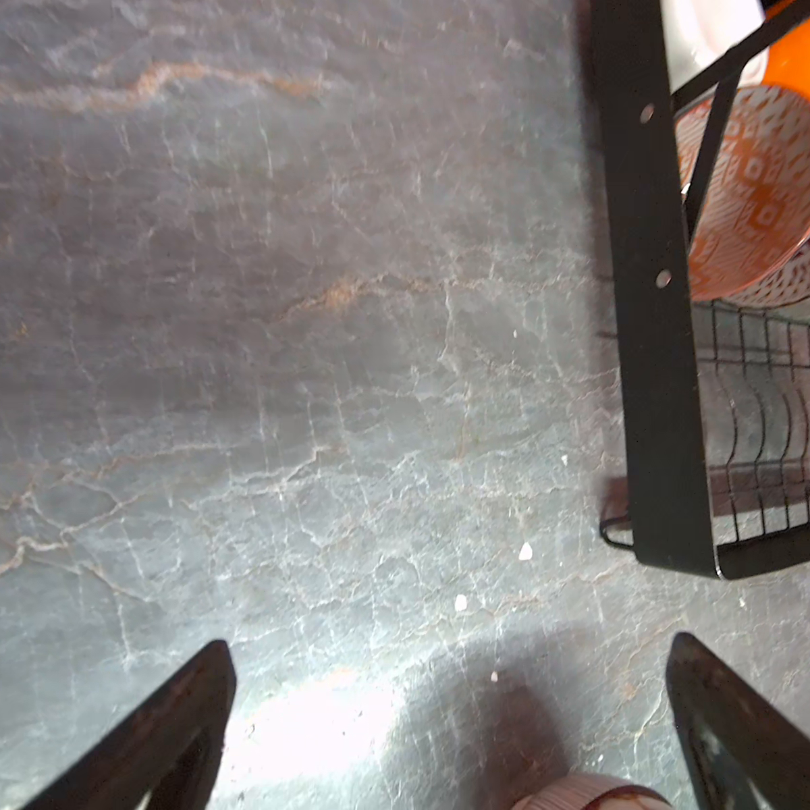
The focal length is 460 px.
Along its own axes, the gripper should go toward the orange-patterned bowl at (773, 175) by 21 cm right and 8 cm up.
Distance from the claw tips to the dish rack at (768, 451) is estimated at 41 cm.
The gripper's remaining advance to be level with the orange-patterned bowl is 25 cm.
